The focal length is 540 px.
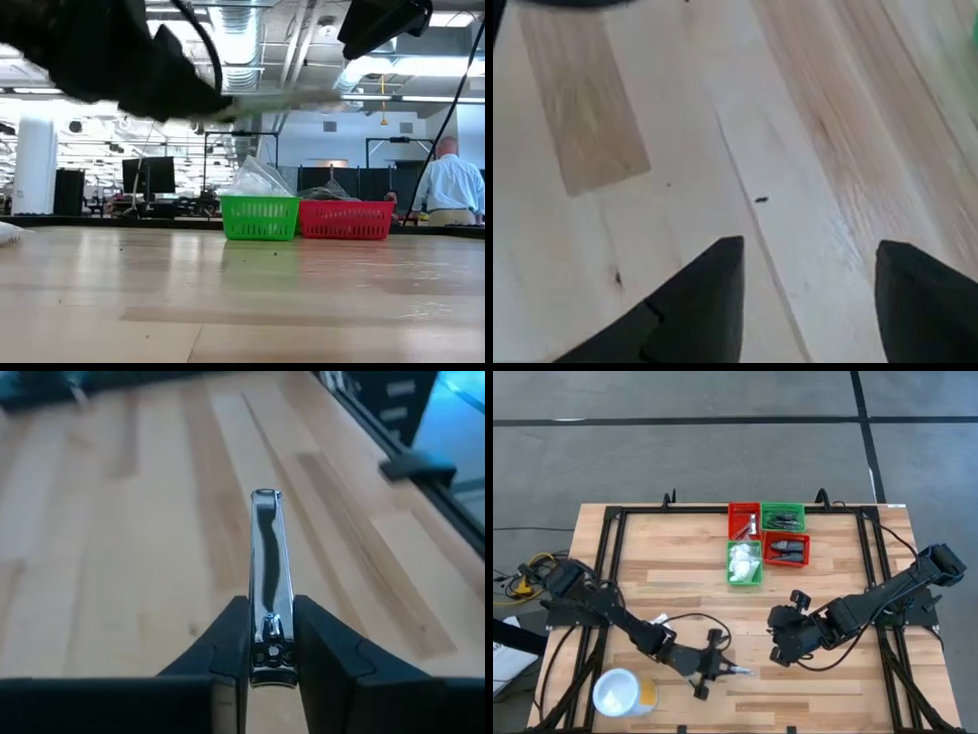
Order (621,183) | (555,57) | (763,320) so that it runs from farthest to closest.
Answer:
(555,57) → (621,183) → (763,320)

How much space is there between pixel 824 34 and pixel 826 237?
123 mm

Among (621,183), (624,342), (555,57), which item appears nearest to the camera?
(624,342)

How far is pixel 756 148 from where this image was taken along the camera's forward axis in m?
0.299

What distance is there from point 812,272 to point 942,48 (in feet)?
0.514

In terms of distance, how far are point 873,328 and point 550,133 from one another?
202 mm

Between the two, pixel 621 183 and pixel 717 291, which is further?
pixel 621 183

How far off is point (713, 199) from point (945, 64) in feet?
0.524

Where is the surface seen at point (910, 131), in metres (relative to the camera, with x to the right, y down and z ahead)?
(0.099, -0.028, 0.301)

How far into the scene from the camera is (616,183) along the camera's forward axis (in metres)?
0.294

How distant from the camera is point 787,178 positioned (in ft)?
0.965

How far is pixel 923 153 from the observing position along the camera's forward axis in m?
0.297

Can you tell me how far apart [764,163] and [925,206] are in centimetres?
9.0

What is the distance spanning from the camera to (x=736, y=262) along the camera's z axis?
0.093 m

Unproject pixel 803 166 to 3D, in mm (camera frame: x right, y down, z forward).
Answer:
(37, -8, 296)

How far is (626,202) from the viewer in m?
0.291

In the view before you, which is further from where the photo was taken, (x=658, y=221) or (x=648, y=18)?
(x=648, y=18)

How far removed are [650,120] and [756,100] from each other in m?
0.061

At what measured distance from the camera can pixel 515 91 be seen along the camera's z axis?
0.310 metres

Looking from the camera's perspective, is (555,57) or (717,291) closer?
(717,291)

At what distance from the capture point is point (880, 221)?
287 millimetres

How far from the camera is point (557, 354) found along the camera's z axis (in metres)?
0.269

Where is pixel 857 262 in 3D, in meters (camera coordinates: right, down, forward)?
(0.064, 0.042, 0.281)
